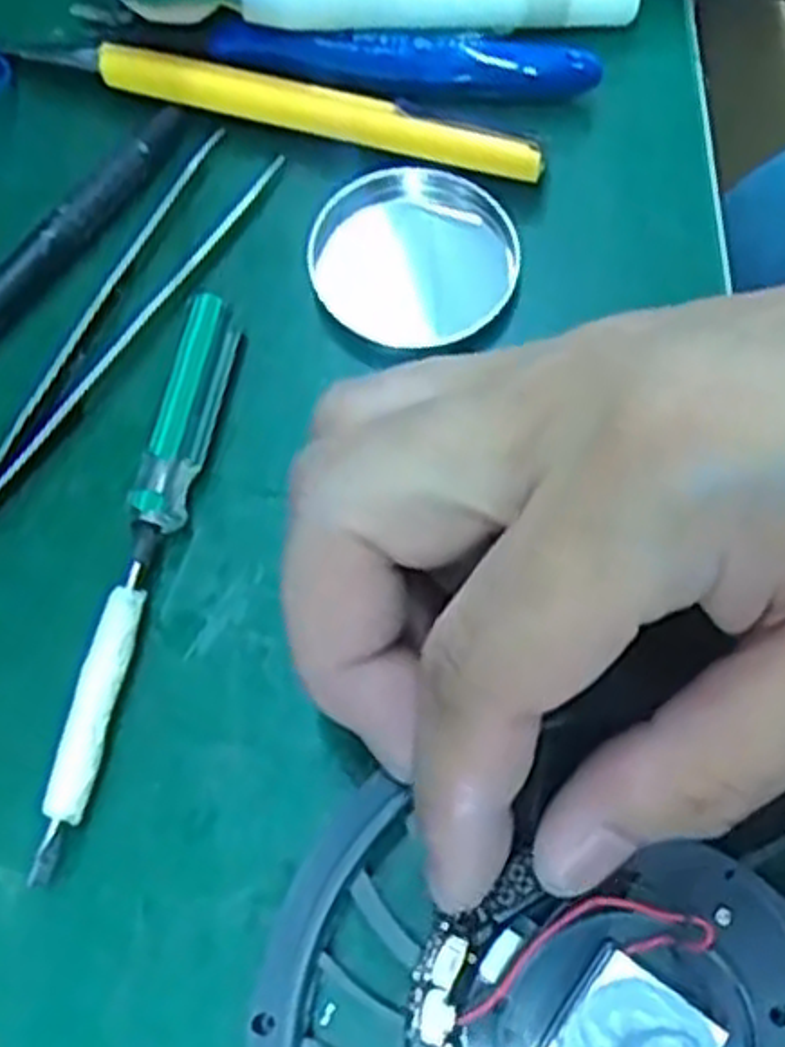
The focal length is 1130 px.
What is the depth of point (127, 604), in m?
0.230
